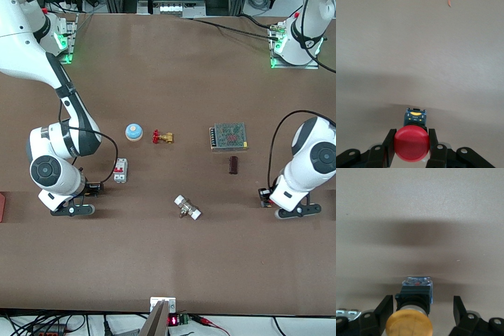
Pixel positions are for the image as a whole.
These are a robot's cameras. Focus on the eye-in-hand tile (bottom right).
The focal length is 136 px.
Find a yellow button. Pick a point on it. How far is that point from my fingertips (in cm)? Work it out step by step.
Where the fingertips would meet: pixel (424, 301), depth: about 16.4 cm
Yellow button: pixel (409, 327), depth: about 10.5 cm
Forward = object depth - fingertip depth = 10.5 - 16.4 = -5.9 cm
Right of the fingertips: about -0.7 cm
Down from the fingertips: about -0.1 cm
Straight-line distance = sqrt(forward^2 + right^2 + down^2) = sqrt((-5.9)^2 + (-0.7)^2 + (-0.1)^2) = 5.9 cm
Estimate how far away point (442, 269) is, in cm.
17.8
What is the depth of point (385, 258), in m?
0.174
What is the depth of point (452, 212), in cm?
16.2
